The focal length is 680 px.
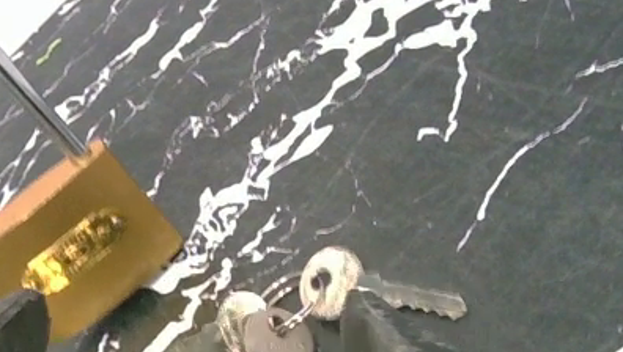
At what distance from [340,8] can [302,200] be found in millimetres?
93

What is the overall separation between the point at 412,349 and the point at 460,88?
0.417ft

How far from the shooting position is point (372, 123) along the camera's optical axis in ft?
0.74

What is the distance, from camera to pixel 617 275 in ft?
0.52

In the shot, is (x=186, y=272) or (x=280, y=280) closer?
(x=280, y=280)

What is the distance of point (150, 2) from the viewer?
362 millimetres

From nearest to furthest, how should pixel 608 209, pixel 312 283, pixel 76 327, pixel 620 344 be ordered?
pixel 620 344, pixel 608 209, pixel 312 283, pixel 76 327

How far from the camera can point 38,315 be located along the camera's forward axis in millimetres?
133

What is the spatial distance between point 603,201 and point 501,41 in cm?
7.0

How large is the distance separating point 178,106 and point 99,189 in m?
0.09

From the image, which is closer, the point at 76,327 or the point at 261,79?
the point at 76,327

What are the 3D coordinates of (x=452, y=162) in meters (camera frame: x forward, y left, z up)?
(0.199, -0.039, 0.003)

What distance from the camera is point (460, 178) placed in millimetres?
194

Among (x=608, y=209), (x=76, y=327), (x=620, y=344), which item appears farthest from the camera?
(x=76, y=327)

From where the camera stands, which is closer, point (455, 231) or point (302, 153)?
point (455, 231)

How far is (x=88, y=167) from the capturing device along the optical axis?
199 mm

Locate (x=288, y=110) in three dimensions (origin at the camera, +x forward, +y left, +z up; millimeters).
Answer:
(248, 9, 23)

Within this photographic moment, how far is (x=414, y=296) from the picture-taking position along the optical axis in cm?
17.6

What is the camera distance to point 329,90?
0.24 meters

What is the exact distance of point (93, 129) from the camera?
307mm

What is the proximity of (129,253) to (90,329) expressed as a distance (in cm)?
3.4

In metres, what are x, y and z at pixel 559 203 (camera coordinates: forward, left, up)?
(0.176, -0.060, -0.007)
